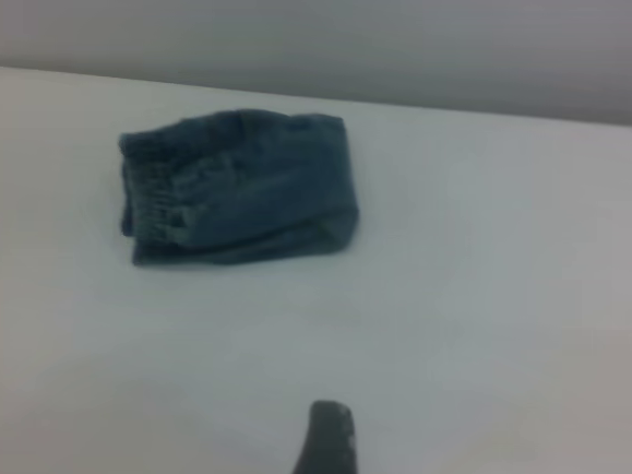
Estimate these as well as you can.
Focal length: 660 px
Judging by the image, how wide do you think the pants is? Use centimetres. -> Best guess: 25.9 cm.
